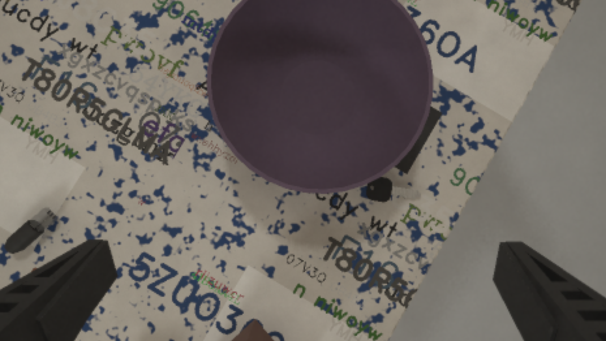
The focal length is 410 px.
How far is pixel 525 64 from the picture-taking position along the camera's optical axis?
0.338 metres

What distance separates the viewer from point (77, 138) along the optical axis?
0.339m

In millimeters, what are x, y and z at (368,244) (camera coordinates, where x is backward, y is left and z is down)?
(-335, -53, 60)

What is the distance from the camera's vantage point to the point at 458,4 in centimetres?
34.0

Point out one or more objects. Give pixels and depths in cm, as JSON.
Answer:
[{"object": "plug", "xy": [30, 231], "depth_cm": 32.3}, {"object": "key", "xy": [387, 190], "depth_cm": 33.3}, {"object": "bowl", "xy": [319, 81], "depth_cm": 33.5}]

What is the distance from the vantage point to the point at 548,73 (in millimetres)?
1022

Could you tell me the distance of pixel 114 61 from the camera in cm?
34.1

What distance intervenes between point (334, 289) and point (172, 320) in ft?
0.432

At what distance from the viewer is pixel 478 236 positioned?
1011 millimetres

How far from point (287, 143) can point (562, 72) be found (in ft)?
3.259

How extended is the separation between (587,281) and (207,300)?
104.4 centimetres

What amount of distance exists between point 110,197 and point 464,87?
305 mm

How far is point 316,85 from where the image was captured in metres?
0.335

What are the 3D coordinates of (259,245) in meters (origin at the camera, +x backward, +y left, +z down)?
(-0.336, 0.035, 0.061)

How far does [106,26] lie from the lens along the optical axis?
1.122ft
